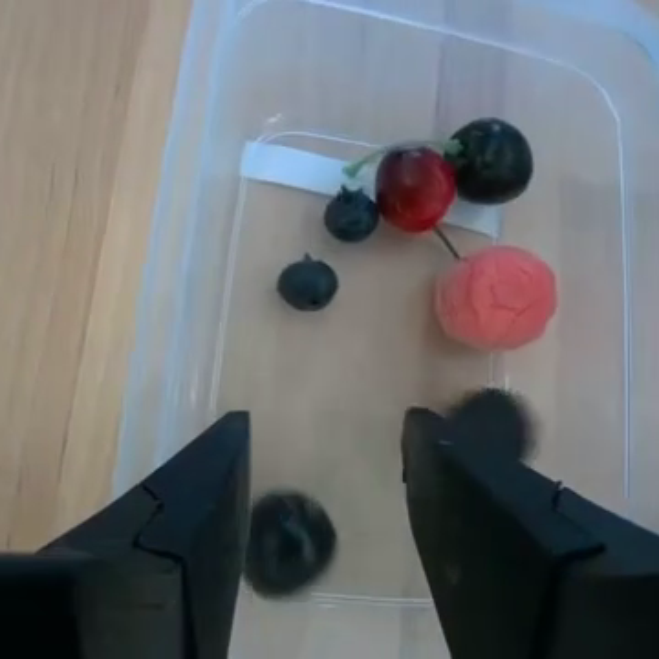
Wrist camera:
[request] Check this for me: is the pink berry at (x=495, y=299) narrower than 0.59 inches?
1: Yes
2: No
[reply] 2
[request] Right or left? Which way must the pink berry at (x=495, y=299) be moved for it to appear horizontally centred in the photo?
1: left
2: right
[reply] 1
[request] Ignoring horizontal offset, is the pink berry at (x=495, y=299) down or up from the red cherry at (x=416, y=187) in the frame?
1: down
2: up
[reply] 1
